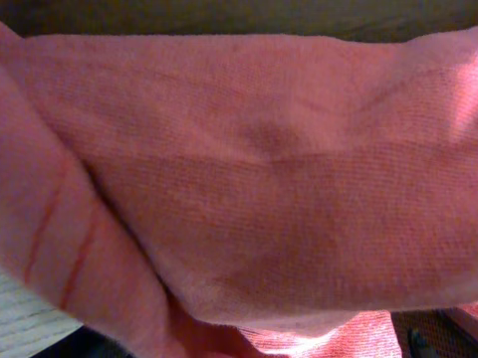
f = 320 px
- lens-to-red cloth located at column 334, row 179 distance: 7 centimeters
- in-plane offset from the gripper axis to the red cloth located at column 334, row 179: right by 1 centimeter, up by 4 centimeters
